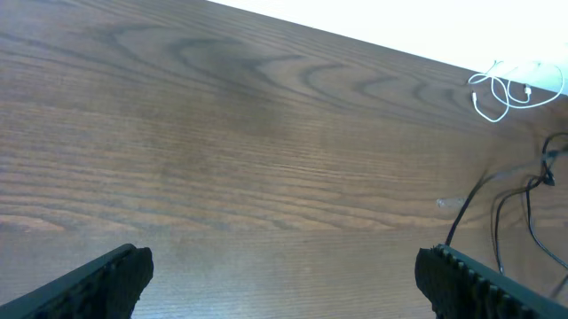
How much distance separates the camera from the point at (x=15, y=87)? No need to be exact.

13 in

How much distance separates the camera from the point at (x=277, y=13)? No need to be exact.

19 in

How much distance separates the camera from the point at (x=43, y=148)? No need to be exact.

13 in

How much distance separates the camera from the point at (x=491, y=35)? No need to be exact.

21 in

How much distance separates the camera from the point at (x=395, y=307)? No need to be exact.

17 in

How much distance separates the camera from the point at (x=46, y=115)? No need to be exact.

13 in

